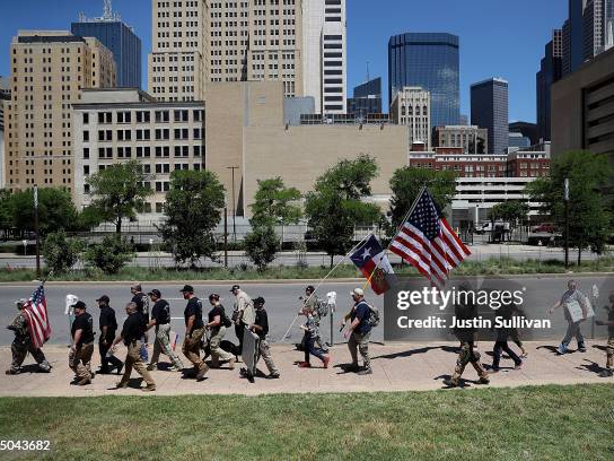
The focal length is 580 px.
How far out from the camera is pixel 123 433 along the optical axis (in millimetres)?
8485

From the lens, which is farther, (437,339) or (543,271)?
(543,271)

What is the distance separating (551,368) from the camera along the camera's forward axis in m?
11.9

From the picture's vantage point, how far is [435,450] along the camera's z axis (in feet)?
25.5

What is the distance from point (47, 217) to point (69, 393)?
62.2 meters

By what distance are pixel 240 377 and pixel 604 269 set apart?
27.5 m

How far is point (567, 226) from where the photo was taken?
32691mm

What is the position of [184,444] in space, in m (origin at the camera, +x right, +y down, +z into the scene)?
(-1.71, 2.99, 8.09)

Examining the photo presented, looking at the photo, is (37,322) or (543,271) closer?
(37,322)

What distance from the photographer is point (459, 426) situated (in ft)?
28.2

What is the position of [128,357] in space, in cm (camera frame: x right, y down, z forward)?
(-330, 235, 1072)

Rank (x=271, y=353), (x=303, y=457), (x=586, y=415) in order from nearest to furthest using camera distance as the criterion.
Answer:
(x=303, y=457), (x=586, y=415), (x=271, y=353)

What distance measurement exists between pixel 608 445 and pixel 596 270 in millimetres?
26951

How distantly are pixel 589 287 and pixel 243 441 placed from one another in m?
21.7

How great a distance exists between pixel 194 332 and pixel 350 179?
4072cm

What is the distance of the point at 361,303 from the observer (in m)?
11.4

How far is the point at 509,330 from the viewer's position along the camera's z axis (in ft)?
40.5

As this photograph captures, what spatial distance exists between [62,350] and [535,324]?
12.5 m

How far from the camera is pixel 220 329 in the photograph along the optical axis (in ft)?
40.7

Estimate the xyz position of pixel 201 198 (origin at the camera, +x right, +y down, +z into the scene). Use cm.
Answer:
(-615, -187, 3373)

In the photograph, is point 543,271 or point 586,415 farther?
point 543,271

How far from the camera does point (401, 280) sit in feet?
87.3

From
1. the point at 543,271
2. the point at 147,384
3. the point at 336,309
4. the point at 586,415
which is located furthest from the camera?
the point at 543,271
